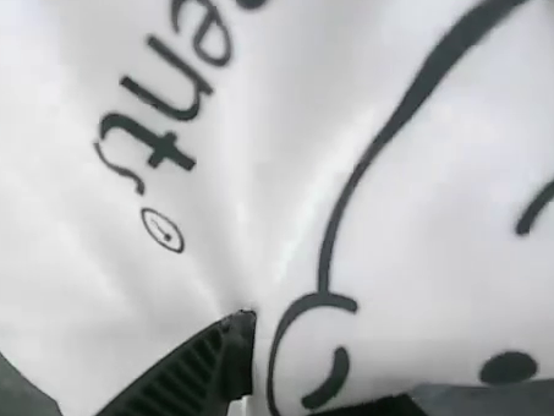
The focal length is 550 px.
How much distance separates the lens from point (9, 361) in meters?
0.19

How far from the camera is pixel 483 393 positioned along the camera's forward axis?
0.14 meters

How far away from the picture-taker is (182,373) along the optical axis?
0.10 metres

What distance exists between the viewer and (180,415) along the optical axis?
0.312 ft

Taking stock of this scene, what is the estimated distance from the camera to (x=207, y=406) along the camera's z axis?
3.84 inches

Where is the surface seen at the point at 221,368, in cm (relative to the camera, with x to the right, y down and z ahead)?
(-1.1, 3.2, 10.9)

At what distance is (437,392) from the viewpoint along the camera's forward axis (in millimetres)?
140

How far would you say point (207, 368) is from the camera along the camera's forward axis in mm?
106

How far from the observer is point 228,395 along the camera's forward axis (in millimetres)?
108

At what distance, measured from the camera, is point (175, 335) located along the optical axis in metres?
0.15
